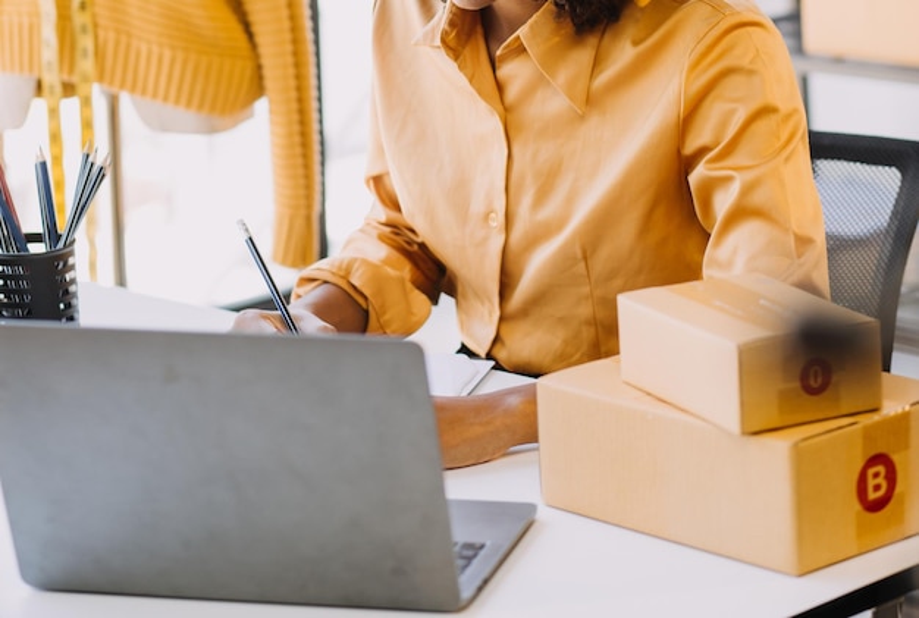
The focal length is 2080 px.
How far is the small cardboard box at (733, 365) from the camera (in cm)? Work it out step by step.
Edge pixels: (619, 355), (882, 355)
True size across the line of sight ≈ 17.7 cm
Size in the image = 882 - 619 = 263 px
Distance = focal length * true size / size in the image = 2080 * 17.7 / 263 = 140.0 cm
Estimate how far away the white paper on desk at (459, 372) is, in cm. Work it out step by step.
Edge pixels: (425, 363), (493, 364)
True size across the line of sight ≈ 6.0 cm
Size in the image = sqrt((493 - 425)^2 + (364 - 363)^2) = 68 px
Distance = focal length * true size / size in the image = 2080 * 6.0 / 68 = 183.5 cm
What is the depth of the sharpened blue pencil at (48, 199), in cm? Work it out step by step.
Edge pixels: (37, 153), (53, 249)
True size across the line of sight ≈ 8.6 cm
Size in the image = sqrt((53 - 37)^2 + (249 - 153)^2) = 97 px
Distance = focal length * true size / size in the image = 2080 * 8.6 / 97 = 184.4 cm
